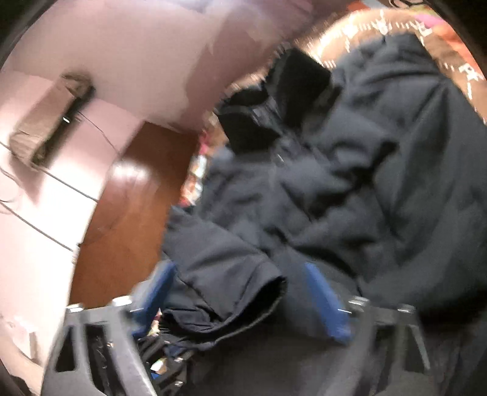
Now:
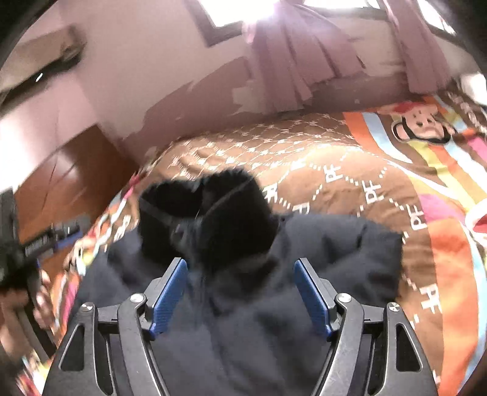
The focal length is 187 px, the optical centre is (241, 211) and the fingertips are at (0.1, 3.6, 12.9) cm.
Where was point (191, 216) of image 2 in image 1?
[264, 101]
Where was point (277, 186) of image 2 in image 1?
[319, 59]
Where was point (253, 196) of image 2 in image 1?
[300, 56]
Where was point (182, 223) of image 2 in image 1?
[260, 107]
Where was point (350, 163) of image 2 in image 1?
[357, 20]
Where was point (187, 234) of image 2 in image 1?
[268, 115]
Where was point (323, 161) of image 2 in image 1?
[341, 29]
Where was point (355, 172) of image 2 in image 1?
[364, 22]
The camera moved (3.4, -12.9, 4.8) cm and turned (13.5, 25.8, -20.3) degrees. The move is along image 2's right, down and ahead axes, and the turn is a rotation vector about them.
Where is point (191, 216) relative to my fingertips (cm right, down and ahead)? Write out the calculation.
Match in image 1: (264, 101)
Lens distortion: too large to triangulate
Depth by eye ≈ 31.2 cm
Right of the camera = (x - centre x) × depth / focal length = (191 - 241) × 31.2 / 187 = -8.3 cm
Down from the camera = (y - centre y) × depth / focal length = (216 - 211) × 31.2 / 187 = 0.8 cm
Offset = (right, down, depth) - fingertips = (-8.3, 0.8, 31.2) - (0.1, 3.6, 12.9) = (-8.4, -2.8, 18.3) cm
Between the fingers? no
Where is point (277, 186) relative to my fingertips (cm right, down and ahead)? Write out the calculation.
Match in image 1: (319, 59)
Lens distortion: too large to triangulate
Depth by eye ≈ 30.2 cm
Right of the camera ≈ 5.9 cm
Down from the camera ≈ -4.2 cm
Offset = (right, down, depth) - fingertips = (5.9, -4.2, 30.2) - (0.1, 3.6, 12.9) = (5.8, -7.8, 17.3) cm
Between the fingers? no
